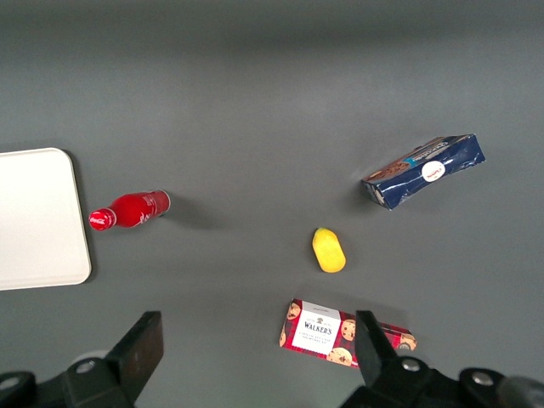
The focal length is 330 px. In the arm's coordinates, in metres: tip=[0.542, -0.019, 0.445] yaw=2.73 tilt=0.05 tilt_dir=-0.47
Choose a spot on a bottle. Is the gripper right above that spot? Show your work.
Bottle: at (131, 210)
Going straight down, the gripper lands at: (283, 202)
Gap right in the image ~ -0.214 m
Gap up in the image ~ 0.009 m (measured in the arm's xy plane; from this camera angle, the point appears below the landing spot)
Image right, in the arm's axes = (cos(yaw), sin(yaw)) = (cos(2.73), sin(2.73)) = (-0.916, 0.400)
Image up, in the arm's axes = (-sin(yaw), cos(yaw)) = (-0.400, -0.916)
Move = gap right * image right + gap up * image up = -0.214 * (-0.916, 0.400) + 0.009 * (-0.400, -0.916) = (0.192, -0.094) m
New position = tip + move = (0.542, -0.019) + (0.192, -0.094) = (0.734, -0.113) m
Distance to move = sqrt(0.192**2 + (-0.094)**2) = 0.214 m
Lined up (within 0.02 m)? 0.214 >= 0.02, so no
